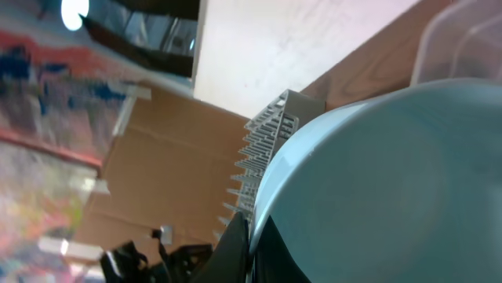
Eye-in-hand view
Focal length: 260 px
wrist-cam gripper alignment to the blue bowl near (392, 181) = Right 6.8 cm, up 0.4 cm
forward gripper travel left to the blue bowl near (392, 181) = 2.9 cm
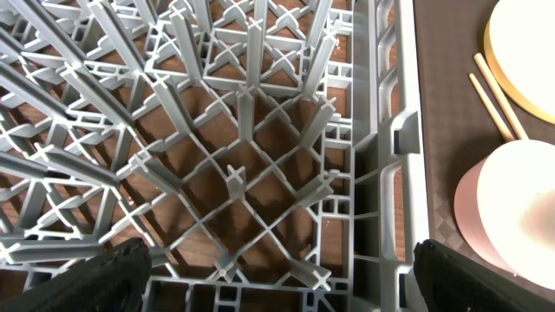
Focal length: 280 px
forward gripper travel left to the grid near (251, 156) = 16.1 cm
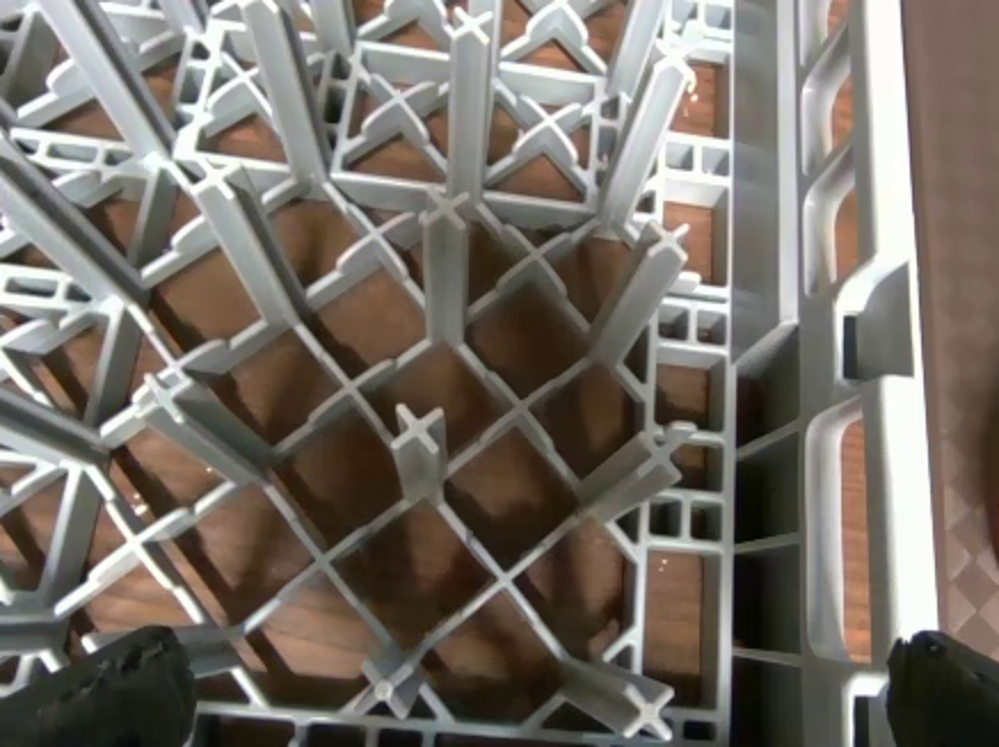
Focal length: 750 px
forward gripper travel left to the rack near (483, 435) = 13.8 cm
